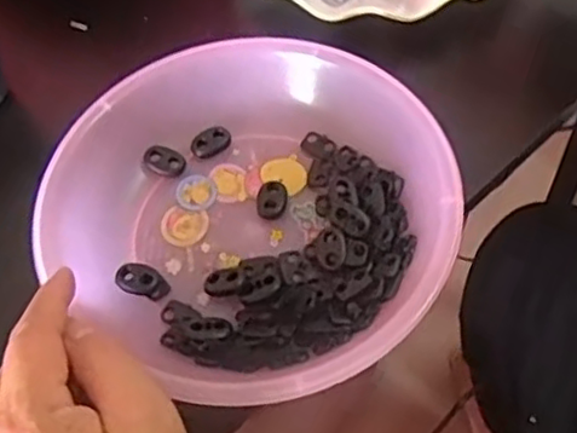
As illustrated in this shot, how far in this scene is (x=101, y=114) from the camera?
396 mm

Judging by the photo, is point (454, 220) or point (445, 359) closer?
point (454, 220)

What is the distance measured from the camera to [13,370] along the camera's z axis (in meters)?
0.286

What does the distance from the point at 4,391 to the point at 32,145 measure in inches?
8.62

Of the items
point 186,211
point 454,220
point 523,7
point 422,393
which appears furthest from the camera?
point 422,393

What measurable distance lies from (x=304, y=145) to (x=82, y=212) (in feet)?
0.392

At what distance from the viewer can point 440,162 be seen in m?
0.366

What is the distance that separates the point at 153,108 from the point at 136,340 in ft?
0.417

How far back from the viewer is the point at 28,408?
27.5 cm

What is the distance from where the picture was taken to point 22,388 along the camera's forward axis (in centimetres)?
28.0

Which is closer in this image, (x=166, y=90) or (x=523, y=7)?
(x=166, y=90)

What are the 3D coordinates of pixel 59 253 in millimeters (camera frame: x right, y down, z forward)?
(-106, 17, 360)

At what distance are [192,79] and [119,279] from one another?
0.375ft

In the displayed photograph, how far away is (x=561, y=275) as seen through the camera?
0.579m

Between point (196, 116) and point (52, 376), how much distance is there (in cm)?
17.5

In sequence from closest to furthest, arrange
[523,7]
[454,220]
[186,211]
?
[454,220], [186,211], [523,7]

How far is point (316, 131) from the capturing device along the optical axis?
415mm

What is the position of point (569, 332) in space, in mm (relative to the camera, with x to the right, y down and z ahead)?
(195, 80, 542)

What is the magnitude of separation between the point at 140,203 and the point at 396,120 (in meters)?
0.137

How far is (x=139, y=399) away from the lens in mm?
292

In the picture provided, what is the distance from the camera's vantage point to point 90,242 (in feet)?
1.233

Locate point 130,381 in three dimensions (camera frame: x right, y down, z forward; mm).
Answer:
(-61, 63, 297)

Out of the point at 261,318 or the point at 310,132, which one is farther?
the point at 310,132
